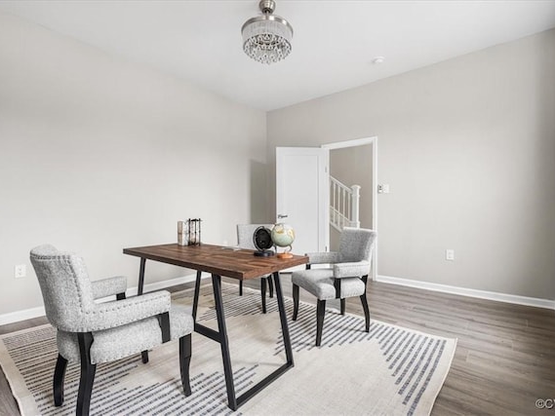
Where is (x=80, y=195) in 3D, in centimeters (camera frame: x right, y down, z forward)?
(-204, -13, 316)

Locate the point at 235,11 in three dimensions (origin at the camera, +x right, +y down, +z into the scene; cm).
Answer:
(-36, -170, 260)

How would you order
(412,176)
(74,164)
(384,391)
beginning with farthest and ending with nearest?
(412,176)
(74,164)
(384,391)

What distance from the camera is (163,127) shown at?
12.7 ft

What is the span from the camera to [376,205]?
4.03 metres

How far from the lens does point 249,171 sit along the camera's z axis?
16.7 feet

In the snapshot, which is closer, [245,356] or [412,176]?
[245,356]

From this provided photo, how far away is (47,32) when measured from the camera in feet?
9.66

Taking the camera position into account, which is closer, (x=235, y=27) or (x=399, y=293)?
(x=235, y=27)

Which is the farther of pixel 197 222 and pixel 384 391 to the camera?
pixel 197 222

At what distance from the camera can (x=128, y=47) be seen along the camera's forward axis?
3.26m

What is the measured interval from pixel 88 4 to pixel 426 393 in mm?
3777

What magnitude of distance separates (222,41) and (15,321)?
10.8ft

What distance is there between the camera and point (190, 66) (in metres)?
3.70

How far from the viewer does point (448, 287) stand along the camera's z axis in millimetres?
3464

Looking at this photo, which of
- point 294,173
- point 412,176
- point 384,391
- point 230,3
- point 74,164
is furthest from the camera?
point 294,173

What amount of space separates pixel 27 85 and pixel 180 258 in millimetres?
2391

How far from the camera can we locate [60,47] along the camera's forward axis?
9.94ft

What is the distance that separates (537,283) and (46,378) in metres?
4.18

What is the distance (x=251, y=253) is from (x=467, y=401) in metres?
1.51

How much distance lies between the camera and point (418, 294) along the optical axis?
3411 mm

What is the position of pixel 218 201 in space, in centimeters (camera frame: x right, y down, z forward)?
(-90, -10, 458)

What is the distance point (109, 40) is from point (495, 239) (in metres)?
4.57
